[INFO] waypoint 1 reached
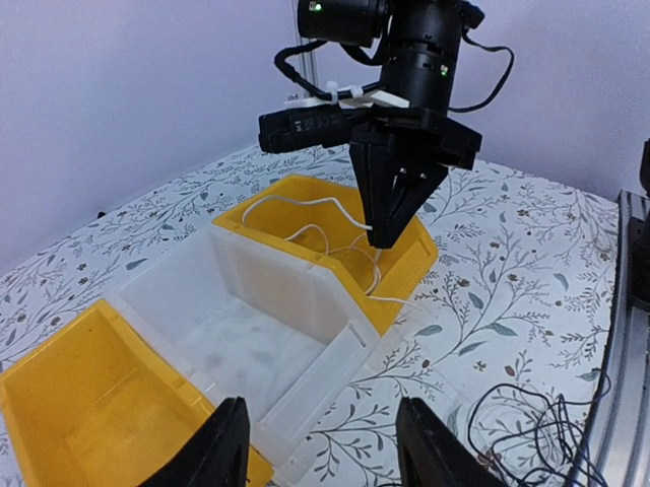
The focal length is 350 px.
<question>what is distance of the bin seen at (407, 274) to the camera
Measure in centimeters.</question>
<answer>~28.8 cm.</answer>
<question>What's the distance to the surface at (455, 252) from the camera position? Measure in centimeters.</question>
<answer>~36.6 cm.</answer>
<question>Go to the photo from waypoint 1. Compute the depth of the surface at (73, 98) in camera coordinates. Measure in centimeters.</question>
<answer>~45.0 cm.</answer>
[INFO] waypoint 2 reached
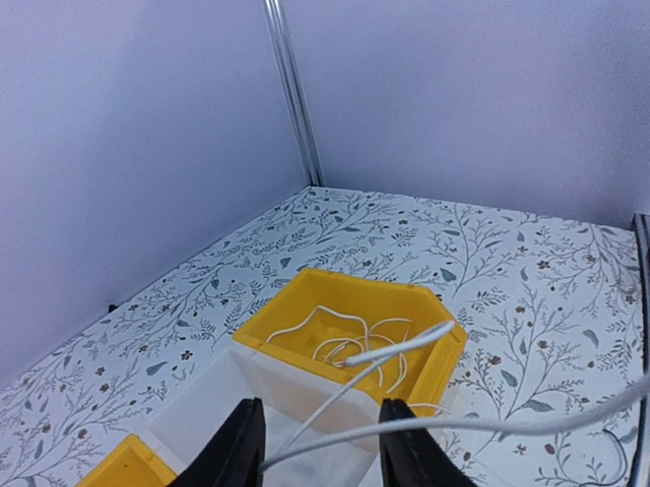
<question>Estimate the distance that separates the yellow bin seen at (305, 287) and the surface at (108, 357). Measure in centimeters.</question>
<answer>~31.8 cm.</answer>
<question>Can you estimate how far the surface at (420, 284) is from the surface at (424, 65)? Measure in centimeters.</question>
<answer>~40.3 cm.</answer>
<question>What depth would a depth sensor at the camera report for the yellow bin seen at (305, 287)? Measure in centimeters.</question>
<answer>~36.3 cm.</answer>
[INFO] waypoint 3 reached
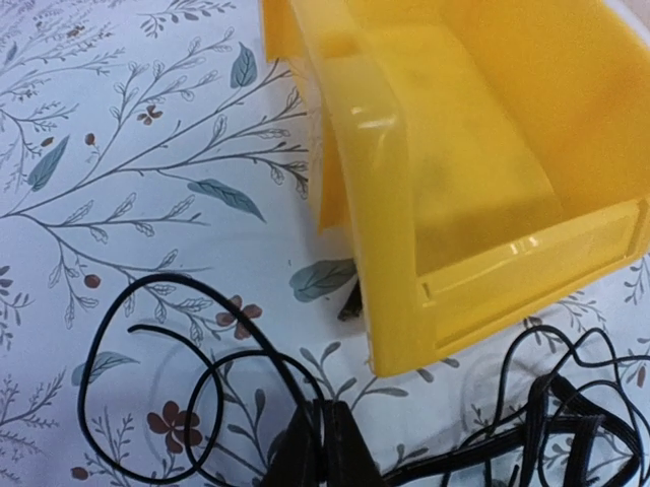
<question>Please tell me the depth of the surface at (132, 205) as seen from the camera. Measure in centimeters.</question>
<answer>~12.6 cm.</answer>
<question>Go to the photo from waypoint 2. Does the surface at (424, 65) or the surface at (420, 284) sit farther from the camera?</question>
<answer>The surface at (424, 65).</answer>
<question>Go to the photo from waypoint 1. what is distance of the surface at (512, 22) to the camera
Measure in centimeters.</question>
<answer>~44.4 cm.</answer>
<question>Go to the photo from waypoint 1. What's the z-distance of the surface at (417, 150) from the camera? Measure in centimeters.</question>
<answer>~22.8 cm.</answer>
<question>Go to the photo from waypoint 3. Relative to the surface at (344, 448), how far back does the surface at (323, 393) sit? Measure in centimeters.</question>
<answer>~4.1 cm.</answer>
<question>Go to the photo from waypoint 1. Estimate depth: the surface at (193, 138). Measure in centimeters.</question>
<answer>~65.4 cm.</answer>
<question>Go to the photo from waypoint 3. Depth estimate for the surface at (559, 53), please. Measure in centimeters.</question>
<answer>~10.4 cm.</answer>
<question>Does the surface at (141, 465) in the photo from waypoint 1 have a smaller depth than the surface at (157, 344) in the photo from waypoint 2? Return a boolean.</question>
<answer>True</answer>
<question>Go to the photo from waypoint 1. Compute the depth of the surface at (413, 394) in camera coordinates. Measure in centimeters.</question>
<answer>~23.4 cm.</answer>
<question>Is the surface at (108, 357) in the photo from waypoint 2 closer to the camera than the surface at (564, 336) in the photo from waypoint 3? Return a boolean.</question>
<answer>False</answer>
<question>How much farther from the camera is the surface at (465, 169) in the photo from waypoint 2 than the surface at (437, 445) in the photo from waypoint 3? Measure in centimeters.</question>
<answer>51.0 cm.</answer>
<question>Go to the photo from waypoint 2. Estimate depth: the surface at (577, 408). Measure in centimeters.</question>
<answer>~22.0 cm.</answer>
